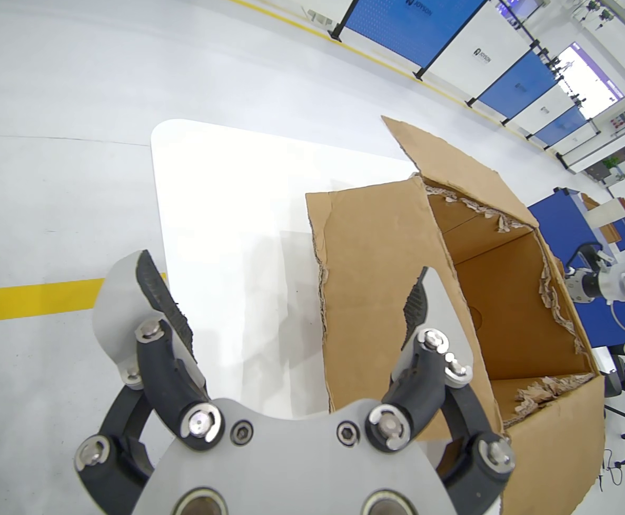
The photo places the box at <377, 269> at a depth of 24 cm.
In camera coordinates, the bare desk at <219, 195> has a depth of 32 cm.
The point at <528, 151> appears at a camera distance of 511 cm.
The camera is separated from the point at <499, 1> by 283 cm.
